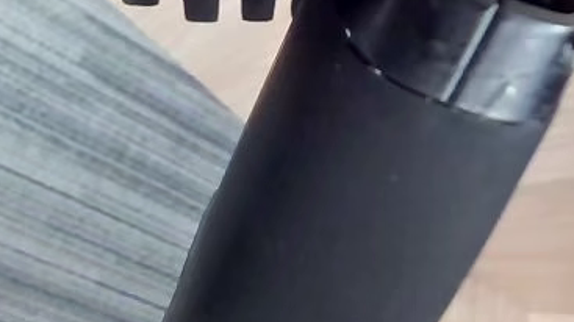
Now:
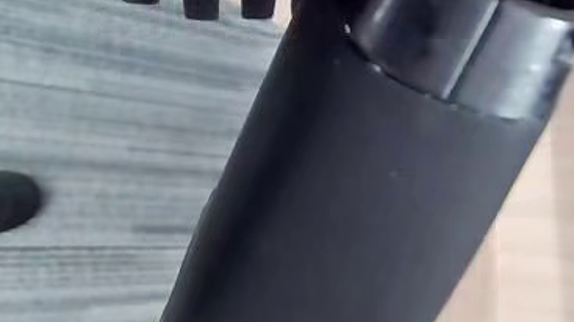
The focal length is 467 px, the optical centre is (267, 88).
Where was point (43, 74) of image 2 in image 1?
[37, 166]
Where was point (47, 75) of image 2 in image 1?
[41, 169]
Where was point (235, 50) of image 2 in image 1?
hidden
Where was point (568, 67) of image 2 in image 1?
on the gripper
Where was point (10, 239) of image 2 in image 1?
out of view
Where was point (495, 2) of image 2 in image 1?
on the gripper
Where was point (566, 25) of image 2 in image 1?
on the gripper
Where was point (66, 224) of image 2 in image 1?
out of view
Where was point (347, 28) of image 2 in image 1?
on the gripper
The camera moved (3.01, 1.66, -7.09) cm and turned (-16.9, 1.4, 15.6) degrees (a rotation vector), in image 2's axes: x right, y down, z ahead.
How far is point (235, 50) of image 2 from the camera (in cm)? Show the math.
Same point in image 1: hidden, so can't triangulate
Estimated depth ≈ 69.2 cm
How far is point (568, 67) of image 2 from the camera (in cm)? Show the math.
Same point in image 1: it moves with the camera, so can't triangulate
Estimated depth ≈ 4.4 cm
